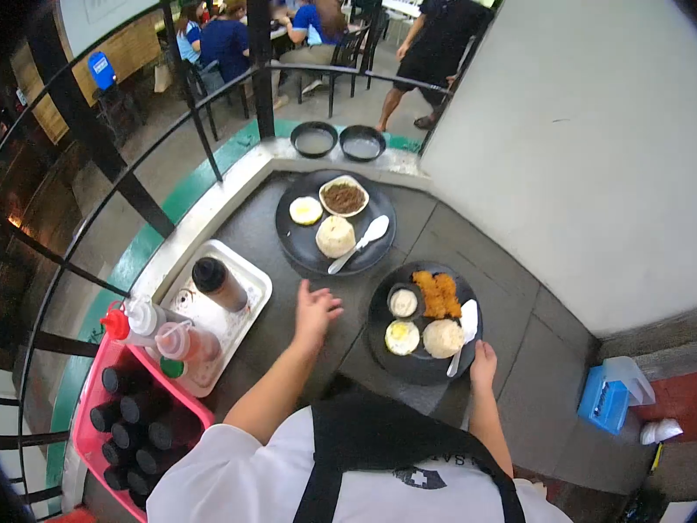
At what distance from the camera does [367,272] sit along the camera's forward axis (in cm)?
57.8

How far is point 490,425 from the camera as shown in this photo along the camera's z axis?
15.38 inches

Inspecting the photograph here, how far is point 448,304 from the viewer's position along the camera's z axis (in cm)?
55.4

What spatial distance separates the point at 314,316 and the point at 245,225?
0.297m

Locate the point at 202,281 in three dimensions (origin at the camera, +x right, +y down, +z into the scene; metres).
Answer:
(-0.218, 0.028, 0.356)

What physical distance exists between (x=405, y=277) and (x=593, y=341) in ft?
2.448

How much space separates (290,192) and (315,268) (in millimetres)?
197

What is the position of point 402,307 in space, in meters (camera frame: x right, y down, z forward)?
(0.112, 0.094, 0.542)

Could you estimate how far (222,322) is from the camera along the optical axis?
503 millimetres

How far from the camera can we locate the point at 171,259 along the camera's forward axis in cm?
48.2

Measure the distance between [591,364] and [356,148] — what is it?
3.240 feet

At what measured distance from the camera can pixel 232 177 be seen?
57.1 centimetres

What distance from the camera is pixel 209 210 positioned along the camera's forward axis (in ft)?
1.764

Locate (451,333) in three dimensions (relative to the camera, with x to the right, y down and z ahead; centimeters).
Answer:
(20.7, 14.6, 49.8)

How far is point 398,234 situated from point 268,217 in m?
0.307

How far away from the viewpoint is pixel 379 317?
21.11 inches

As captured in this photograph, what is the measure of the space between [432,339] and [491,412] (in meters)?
0.202

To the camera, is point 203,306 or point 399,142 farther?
point 399,142

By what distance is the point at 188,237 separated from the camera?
19.89 inches
